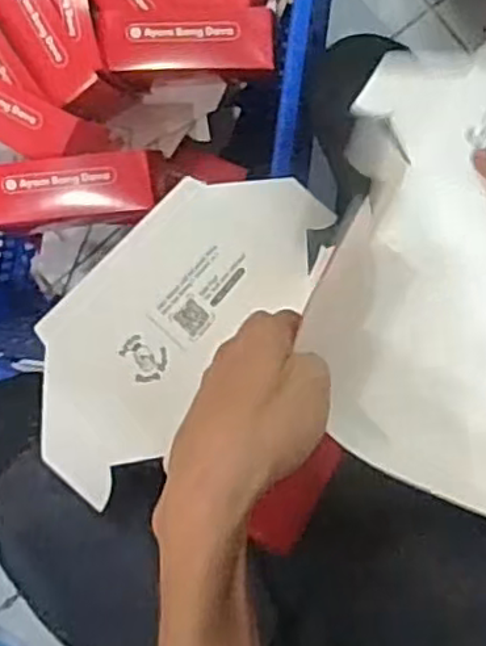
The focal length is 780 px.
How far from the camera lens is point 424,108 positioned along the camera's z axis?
0.525m

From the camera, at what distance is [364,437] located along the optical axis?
1.494 ft

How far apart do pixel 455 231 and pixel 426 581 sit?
0.200m

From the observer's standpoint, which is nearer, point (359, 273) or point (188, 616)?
point (188, 616)

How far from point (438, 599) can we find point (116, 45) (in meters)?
0.556

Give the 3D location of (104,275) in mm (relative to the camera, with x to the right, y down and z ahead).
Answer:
(-97, -35, 558)

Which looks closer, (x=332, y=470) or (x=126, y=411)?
(x=332, y=470)

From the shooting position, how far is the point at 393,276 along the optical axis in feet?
1.592

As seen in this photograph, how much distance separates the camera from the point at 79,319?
545 millimetres

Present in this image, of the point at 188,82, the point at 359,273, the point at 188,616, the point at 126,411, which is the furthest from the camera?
the point at 188,82

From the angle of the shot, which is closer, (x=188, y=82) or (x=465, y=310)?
(x=465, y=310)

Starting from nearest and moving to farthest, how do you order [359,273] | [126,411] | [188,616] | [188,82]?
[188,616] → [359,273] → [126,411] → [188,82]

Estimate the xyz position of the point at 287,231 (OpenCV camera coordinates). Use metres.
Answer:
(0.035, -0.073, 0.616)

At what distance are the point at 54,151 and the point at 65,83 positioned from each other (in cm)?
6.8

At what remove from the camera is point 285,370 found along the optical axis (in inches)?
15.48

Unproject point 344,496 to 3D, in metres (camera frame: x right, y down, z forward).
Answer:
(0.058, 0.095, 0.464)

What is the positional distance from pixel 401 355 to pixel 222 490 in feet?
0.526

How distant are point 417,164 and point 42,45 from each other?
42.0 cm

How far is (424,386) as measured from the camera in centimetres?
46.5

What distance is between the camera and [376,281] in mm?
486

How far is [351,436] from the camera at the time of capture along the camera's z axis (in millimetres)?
456

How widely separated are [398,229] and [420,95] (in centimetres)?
10.8

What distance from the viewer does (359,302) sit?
1.539 ft
